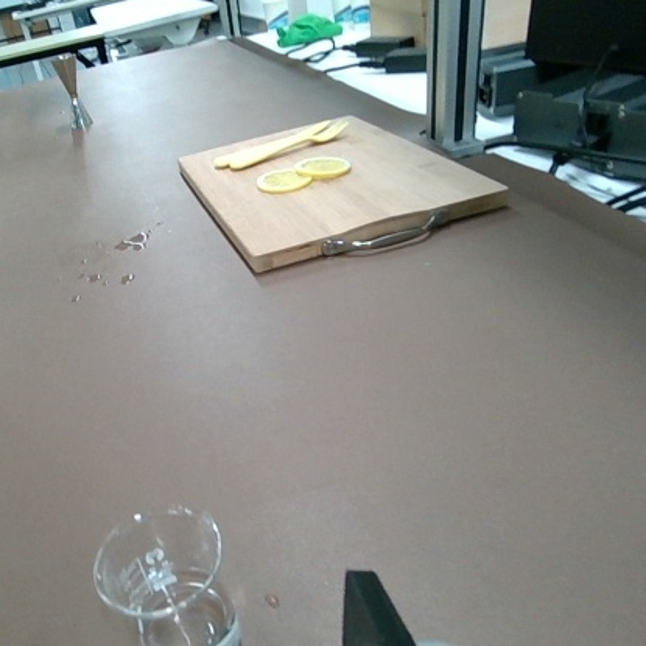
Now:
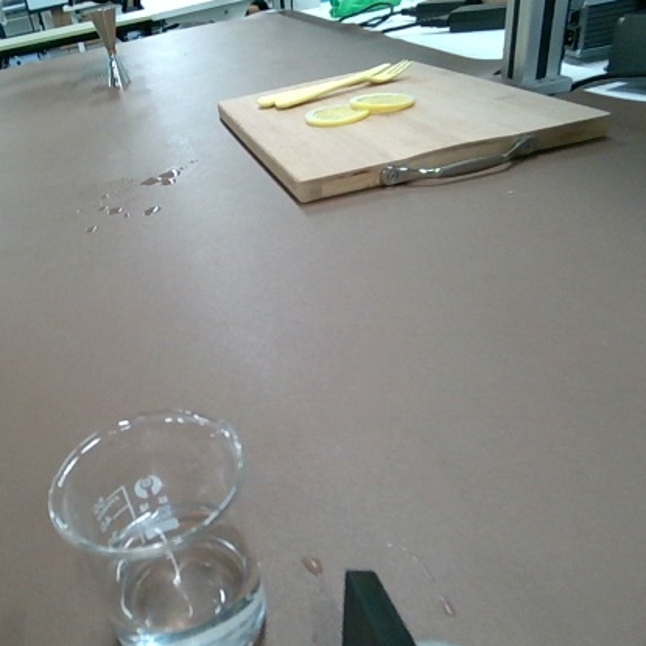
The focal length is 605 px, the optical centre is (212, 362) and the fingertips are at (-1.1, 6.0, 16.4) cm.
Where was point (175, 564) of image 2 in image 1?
[174, 607]
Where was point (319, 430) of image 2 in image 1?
[275, 492]
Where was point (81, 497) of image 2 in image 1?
[110, 570]
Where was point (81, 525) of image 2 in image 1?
[113, 591]
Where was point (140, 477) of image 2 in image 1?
[149, 550]
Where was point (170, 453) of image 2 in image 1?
[168, 533]
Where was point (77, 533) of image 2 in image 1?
[112, 599]
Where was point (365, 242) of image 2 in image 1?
[309, 314]
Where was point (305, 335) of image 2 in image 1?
[263, 407]
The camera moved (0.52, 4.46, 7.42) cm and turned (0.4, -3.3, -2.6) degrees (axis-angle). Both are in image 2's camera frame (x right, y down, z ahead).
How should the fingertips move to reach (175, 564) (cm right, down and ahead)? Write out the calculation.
Match in image 1: (174, 607)
Lens distortion: small
Corrected for the turn = (174, 607) rotated by (-0.4, 3.3, 2.6) degrees = (198, 610)
Disparity in y = 610 - 564 = 46 px
Pixels from centre = 610 - 362 = 248 px
Depth = (focal length × move down - pixels from centre × move ahead) / disparity = (605 × 4.46 - 248 × 7.42) / 46 = (2698.3 - 1840.16) / 46 = 858.14 / 46 = 18.7 cm
Right of the camera = (x - centre x) × depth / focal length = (175 - 212) × 18.7 / 605 = -1.1 cm
Down from the camera = (y - centre y) × depth / focal length = (564 - 362) × 18.7 / 605 = 6.2 cm
From the fingertips = (right, down, depth) - fingertips = (-1.1, 6.2, 18.7) - (-1.1, 6.0, 16.4) = (0.0, 0.2, 2.3) cm
Between the fingers? no
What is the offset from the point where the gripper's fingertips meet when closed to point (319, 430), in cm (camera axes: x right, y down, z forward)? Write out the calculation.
Match in image 1: (275, 492)
Lens distortion: small
Corrected for the turn = (275, 492) rotated by (-0.4, 3.3, 2.6) degrees = (304, 501)
Disparity in y = 501 - 430 = 71 px
Pixels from centre = 501 - 362 = 139 px
Depth = (focal length × move down - pixels from centre × move ahead) / disparity = (605 × 4.46 - 139 × 7.42) / 71 = (2698.3 - 1031.38) / 71 = 1666.92 / 71 = 23.5 cm
Right of the camera = (x - centre x) × depth / focal length = (319 - 212) × 23.5 / 605 = 4.2 cm
Down from the camera = (y - centre y) × depth / focal length = (430 - 362) × 23.5 / 605 = 2.6 cm
From the fingertips = (right, down, depth) - fingertips = (4.2, 2.6, 23.5) - (-1.1, 6.0, 16.4) = (5.3, -3.4, 7.1) cm
Between the fingers? no
